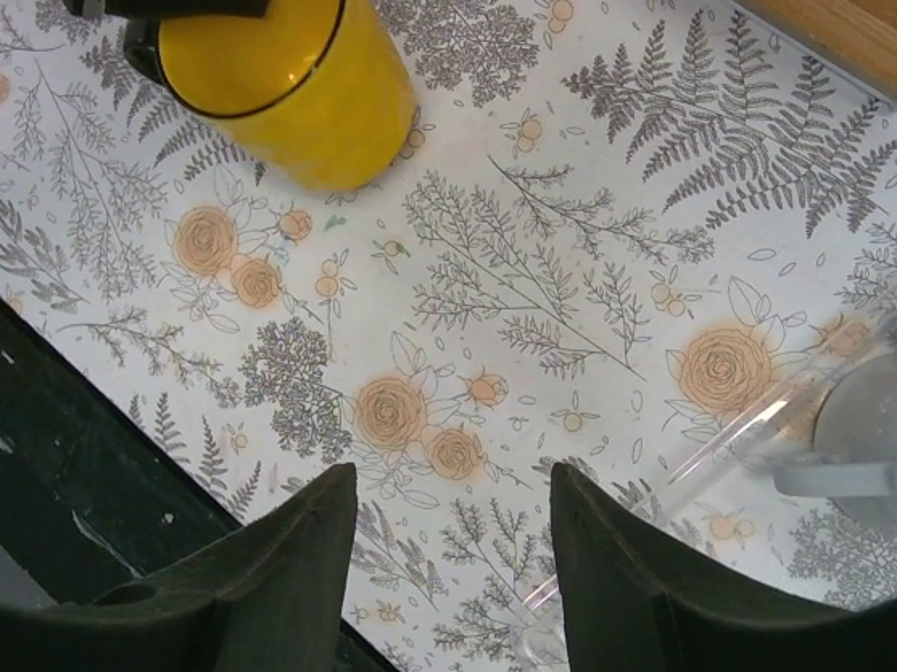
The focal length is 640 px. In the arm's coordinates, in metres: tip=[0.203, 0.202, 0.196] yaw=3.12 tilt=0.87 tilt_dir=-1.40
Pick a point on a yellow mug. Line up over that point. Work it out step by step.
Yellow mug: pixel (305, 84)
Going straight down, the gripper lands at: (533, 423)
Offset right in the image ~ -0.075 m
Offset up in the image ~ 0.133 m
Image right, in the arm's axes = (cos(yaw), sin(yaw)) = (cos(3.12), sin(3.12)) = (-1.000, 0.022)
Image up, in the arm's axes = (-sin(yaw), cos(yaw)) = (-0.022, -1.000)
Move = offset right * image right + offset up * image up = -0.075 * (-1.000, 0.022) + 0.133 * (-0.022, -1.000) = (0.072, -0.135) m
New position = tip + move = (0.203, 0.202) + (0.072, -0.135) = (0.275, 0.067) m
Distance to move = sqrt(0.072**2 + (-0.135)**2) = 0.153 m
Lined up to begin with (within 0.02 m)? 0.153 >= 0.02, so no
